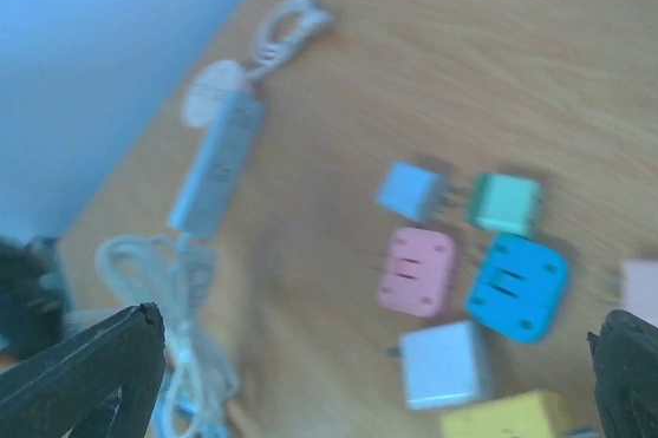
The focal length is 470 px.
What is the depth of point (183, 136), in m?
0.639
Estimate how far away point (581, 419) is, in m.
0.274
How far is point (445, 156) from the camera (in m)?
0.403
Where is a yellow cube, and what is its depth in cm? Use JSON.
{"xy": [528, 424], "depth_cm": 23.6}
